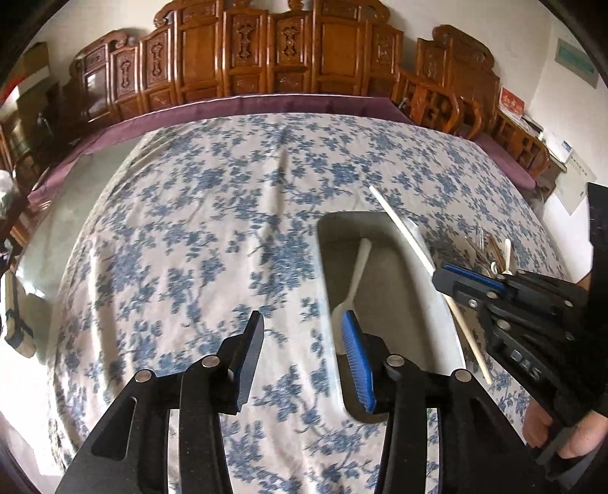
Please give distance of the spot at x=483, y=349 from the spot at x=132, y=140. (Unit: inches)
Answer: 34.8 inches
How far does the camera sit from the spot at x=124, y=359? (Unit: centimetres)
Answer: Looks like 19.0 centimetres.
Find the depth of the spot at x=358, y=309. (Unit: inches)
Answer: Depth: 9.7 inches.
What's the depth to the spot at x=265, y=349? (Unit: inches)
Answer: The spot at x=265, y=349 sits about 8.6 inches away.
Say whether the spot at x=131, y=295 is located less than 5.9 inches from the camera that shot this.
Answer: Nope
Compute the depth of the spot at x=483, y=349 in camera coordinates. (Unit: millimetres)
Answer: The camera is 219 millimetres from the spot at x=483, y=349.
